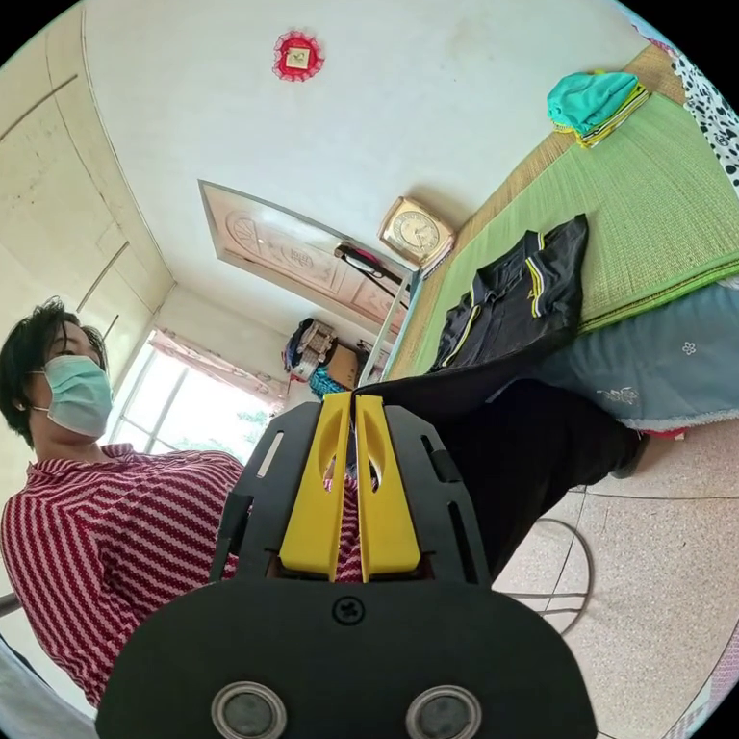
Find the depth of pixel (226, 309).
About 295.8 cm
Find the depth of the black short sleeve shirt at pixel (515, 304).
About 50.3 cm
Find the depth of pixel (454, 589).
About 4.4 cm
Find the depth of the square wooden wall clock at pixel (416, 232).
About 124.5 cm
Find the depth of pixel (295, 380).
About 294.2 cm
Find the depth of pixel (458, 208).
About 108.0 cm
